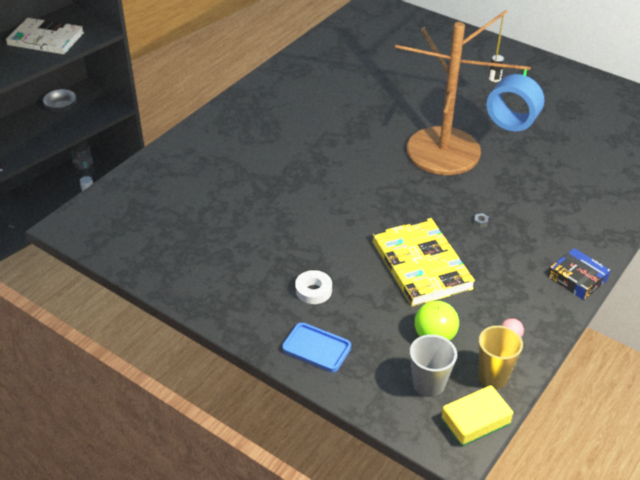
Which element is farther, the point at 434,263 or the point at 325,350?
the point at 434,263

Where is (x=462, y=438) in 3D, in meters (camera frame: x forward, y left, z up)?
(1.426, -0.222, -0.310)

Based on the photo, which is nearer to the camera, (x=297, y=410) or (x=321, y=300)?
(x=321, y=300)

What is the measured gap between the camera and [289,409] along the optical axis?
2.52m

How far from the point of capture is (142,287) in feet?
5.53

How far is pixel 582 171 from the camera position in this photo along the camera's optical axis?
194.2 cm

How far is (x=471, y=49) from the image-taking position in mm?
2290

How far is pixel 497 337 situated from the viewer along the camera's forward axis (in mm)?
1513

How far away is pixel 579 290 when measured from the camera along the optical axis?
1.67 m

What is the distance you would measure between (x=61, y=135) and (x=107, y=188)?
1126 mm

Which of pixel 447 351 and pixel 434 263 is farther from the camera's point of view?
pixel 434 263

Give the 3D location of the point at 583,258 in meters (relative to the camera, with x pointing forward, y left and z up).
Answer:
(1.710, -0.493, -0.035)

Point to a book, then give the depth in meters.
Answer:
(422, 262), 1.708 meters

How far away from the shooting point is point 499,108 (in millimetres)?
1809

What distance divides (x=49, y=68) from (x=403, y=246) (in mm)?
1447

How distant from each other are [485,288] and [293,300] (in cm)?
35.6

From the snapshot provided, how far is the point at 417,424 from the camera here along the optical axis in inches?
57.89

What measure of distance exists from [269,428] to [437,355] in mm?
1062
